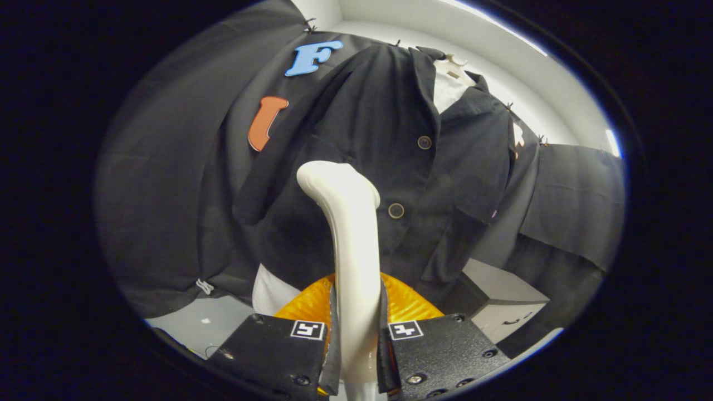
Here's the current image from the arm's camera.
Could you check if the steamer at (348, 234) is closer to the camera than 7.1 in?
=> Yes.
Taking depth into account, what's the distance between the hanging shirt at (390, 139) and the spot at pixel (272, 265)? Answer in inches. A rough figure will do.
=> 11 in.
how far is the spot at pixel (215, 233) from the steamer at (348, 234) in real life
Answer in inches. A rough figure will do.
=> 38 in.
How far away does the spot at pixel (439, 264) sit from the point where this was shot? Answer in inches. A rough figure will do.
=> 10 in.
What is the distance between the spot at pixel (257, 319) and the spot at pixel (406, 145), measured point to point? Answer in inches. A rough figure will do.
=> 11 in.
